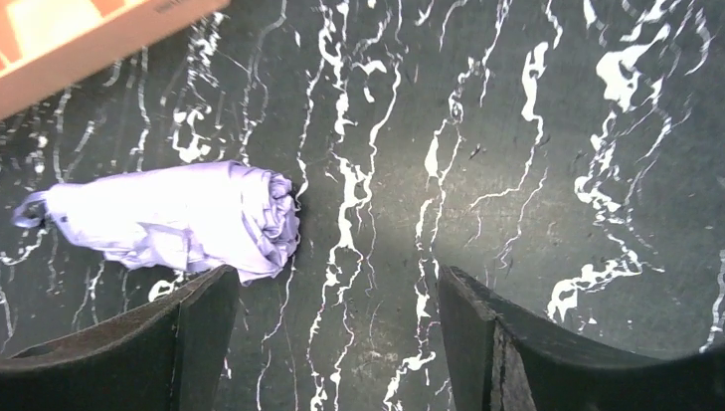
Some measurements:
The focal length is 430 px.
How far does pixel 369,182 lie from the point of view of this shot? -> 30.5 centimetres
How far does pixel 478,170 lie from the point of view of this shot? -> 29.4 centimetres
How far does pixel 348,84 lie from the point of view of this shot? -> 31.3 centimetres
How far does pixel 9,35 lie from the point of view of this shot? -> 32.2 centimetres
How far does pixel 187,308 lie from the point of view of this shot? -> 10.4 centimetres
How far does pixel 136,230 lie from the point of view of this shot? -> 27.5 centimetres
